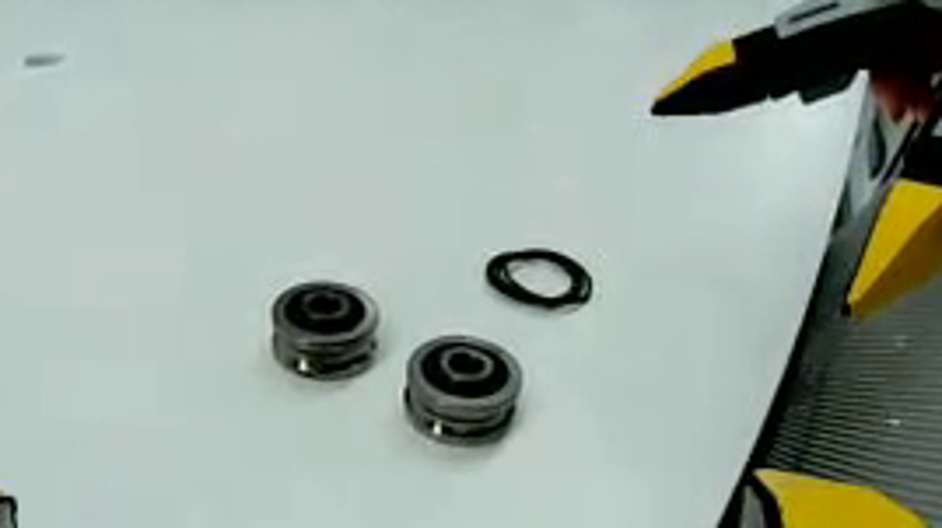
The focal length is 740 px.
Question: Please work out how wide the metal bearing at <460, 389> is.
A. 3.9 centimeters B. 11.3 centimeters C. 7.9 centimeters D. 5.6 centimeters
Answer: A

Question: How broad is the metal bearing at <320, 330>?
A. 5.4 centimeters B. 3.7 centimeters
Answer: B

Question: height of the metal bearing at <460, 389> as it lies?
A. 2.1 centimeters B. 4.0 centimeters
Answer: A

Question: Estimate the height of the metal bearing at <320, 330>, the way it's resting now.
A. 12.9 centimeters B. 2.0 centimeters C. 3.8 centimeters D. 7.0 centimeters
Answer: B

